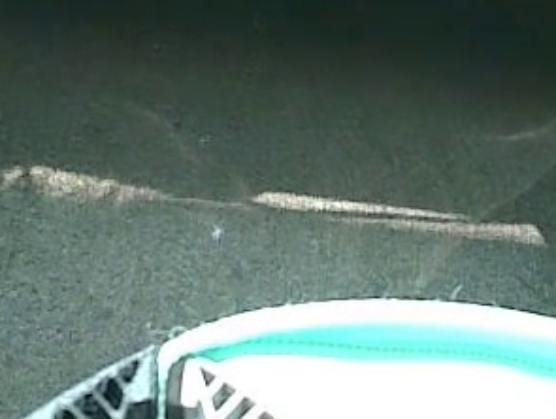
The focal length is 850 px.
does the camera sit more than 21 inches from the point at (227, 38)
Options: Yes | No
No
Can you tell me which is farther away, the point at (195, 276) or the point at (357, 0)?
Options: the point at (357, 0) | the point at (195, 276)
the point at (357, 0)
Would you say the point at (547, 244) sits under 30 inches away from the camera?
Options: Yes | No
Yes
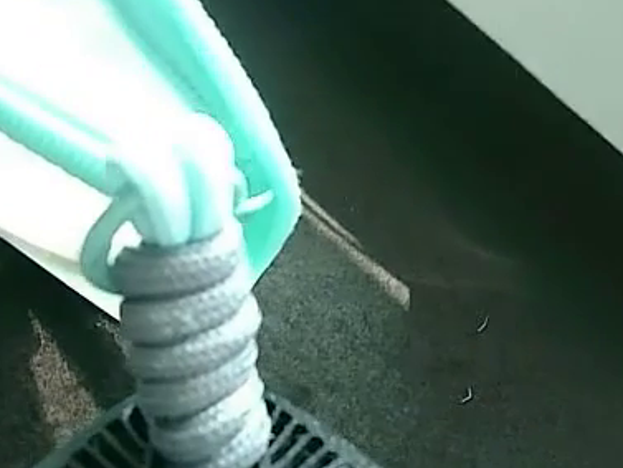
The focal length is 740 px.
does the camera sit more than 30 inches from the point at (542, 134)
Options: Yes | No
No
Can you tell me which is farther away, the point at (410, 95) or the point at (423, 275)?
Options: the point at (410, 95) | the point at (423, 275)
the point at (410, 95)
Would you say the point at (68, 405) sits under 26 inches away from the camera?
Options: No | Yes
Yes
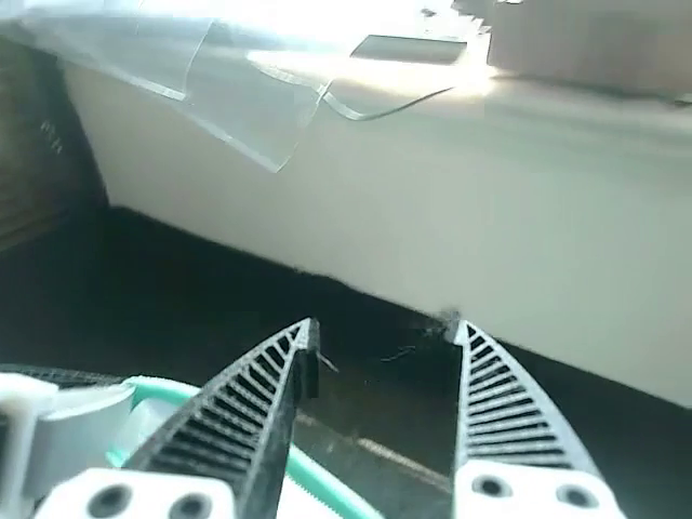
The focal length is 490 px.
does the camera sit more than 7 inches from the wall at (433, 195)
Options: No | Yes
Yes
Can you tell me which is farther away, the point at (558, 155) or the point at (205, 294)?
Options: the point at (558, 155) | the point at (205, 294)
the point at (205, 294)
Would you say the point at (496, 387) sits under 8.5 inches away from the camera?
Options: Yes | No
Yes
